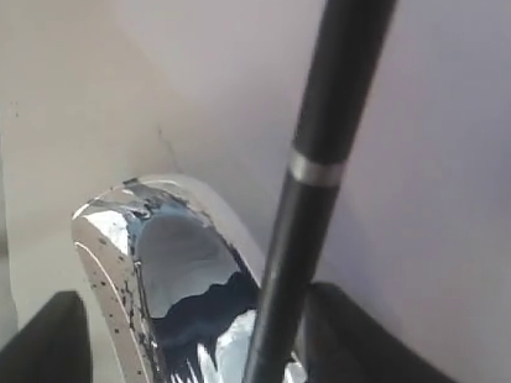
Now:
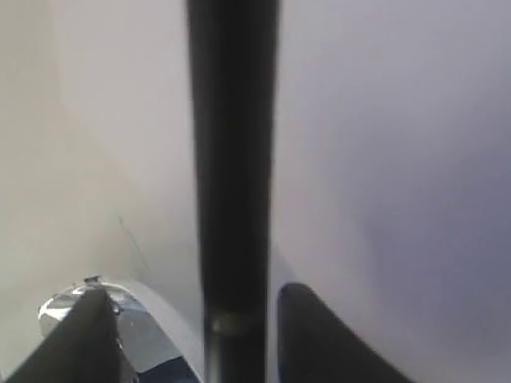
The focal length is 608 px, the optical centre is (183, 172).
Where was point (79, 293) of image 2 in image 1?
[116, 198]
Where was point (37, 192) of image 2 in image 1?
[76, 111]
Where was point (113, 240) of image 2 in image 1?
[150, 152]
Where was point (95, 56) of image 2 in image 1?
out of view
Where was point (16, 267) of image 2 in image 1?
[43, 190]
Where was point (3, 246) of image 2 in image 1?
[31, 170]
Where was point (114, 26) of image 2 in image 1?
out of view
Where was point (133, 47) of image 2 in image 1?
out of view
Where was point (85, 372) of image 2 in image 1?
on the gripper
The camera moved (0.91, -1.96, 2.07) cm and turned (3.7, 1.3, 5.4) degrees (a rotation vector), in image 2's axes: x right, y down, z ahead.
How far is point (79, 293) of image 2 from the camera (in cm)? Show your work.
Same point in image 1: (116, 198)
Lens distortion: small
Corrected for the turn = (116, 198) rotated by (-3.7, -1.3, -5.4) degrees = (106, 244)
Parallax in y = 244 − 293 = -49 px
Pixels from centre = 244 − 172 = 72 px
Depth = (focal length × move down − pixels from centre × move ahead) ÷ parallax = (608 × (-1.96) − 72 × 2.07) ÷ (-49) = (-1191.68 − 149.04) ÷ (-49) = -1340.72 ÷ (-49) = 27.4 cm
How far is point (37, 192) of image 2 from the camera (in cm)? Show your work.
Same point in image 1: (76, 111)
Lens distortion: small
Corrected for the turn = (76, 111) rotated by (-3.7, -1.3, -5.4) degrees = (59, 161)
Parallax in y = 161 − 192 = -31 px
Pixels from centre = 161 − 172 = -11 px
Depth = (focal length × move down − pixels from centre × move ahead) ÷ parallax = (608 × (-1.96) − (-11) × 2.07) ÷ (-31) = (-1191.68 − (-22.77)) ÷ (-31) = -1168.91 ÷ (-31) = 37.7 cm
